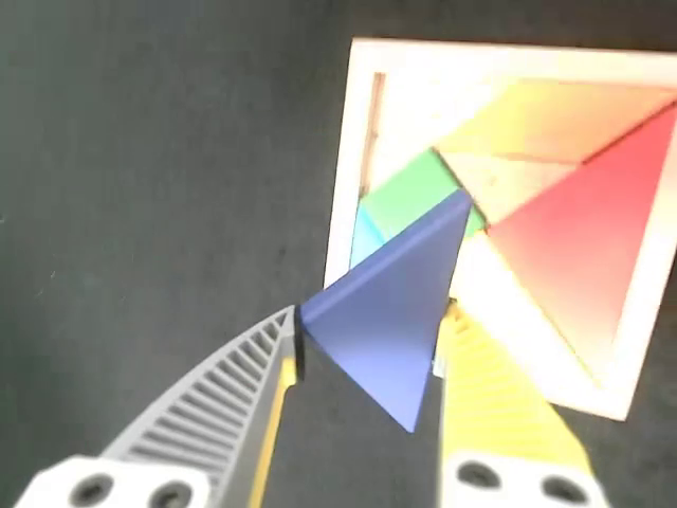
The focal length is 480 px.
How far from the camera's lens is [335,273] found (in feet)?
0.662

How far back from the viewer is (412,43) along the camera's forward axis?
17.2 cm

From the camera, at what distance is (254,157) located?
21.0 centimetres

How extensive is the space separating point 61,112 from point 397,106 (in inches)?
6.98

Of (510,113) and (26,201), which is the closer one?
(510,113)

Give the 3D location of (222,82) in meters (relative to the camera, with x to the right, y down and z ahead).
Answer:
(-0.045, -0.071, 0.207)

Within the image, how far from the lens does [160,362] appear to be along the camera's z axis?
0.853 feet

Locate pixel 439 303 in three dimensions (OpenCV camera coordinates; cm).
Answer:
(2.6, 1.3, 11.3)

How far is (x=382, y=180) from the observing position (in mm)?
189

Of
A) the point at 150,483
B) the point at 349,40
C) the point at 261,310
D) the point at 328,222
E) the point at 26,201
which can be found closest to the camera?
the point at 150,483

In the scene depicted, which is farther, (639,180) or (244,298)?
(244,298)

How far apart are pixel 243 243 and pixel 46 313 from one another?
0.151 metres

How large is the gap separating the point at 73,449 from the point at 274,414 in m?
0.269

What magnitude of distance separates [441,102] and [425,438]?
13.9cm

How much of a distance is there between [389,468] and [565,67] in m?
0.176

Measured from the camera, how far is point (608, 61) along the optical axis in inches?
5.99

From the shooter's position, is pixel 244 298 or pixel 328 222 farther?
pixel 244 298

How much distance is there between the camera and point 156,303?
252mm

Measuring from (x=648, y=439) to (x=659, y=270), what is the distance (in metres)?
0.064

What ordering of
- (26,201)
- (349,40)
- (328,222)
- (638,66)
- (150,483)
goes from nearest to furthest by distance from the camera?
(150,483) < (638,66) < (349,40) < (328,222) < (26,201)

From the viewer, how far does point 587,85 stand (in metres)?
0.156

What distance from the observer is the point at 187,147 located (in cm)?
22.2

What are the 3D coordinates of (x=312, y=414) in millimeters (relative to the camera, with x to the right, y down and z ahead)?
(-7, 78, 228)
